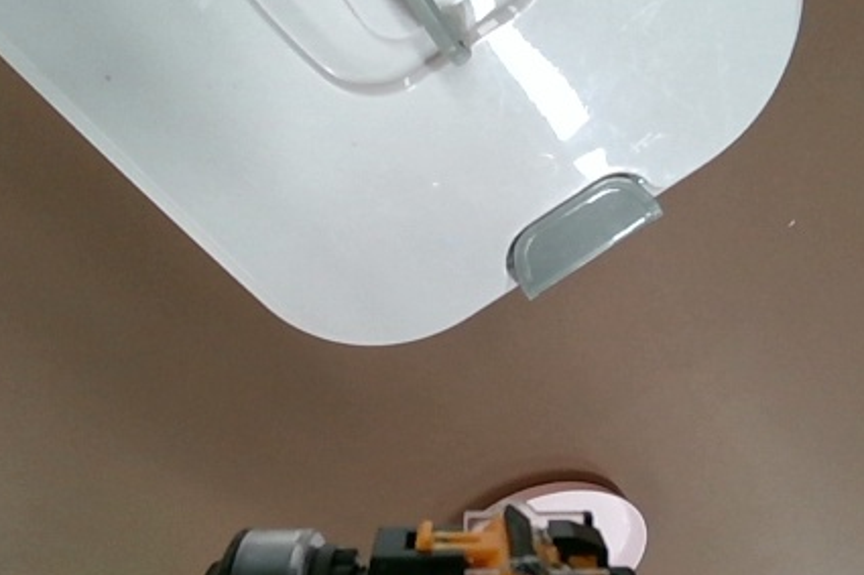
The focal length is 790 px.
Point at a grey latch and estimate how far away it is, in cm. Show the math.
Pixel: (590, 224)
Edges: (513, 273), (645, 188)
Size in pixels = √((645 − 513)² + (273 − 188)²) = 157 px
Real size ≈ 6.1 cm
Depth = focal length × real size ÷ size in pixels = 790 × 6.1 ÷ 157 = 30.7 cm
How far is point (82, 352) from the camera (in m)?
0.466
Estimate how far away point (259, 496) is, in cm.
56.9
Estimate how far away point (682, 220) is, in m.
0.518
